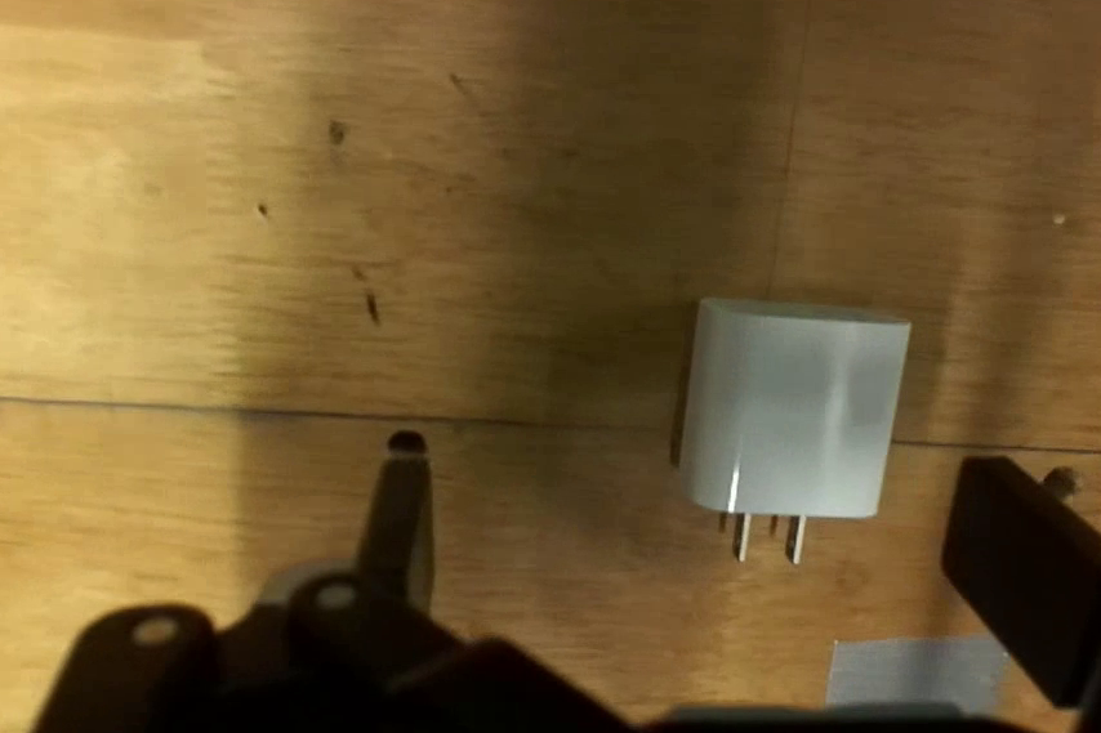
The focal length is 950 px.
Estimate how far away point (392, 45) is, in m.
0.198
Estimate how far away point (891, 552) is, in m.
0.237
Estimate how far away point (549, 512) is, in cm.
22.7
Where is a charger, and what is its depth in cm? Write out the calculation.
Location: (793, 412)
Edge pixels: (768, 517), (804, 305)
Span in pixels = √((804 - 768)² + (517 - 305)²) = 215 px
Actual span ≈ 4.6 cm
Distance = focal length · actual span / span in pixels = 950 · 4.6 / 215 = 20.3 cm
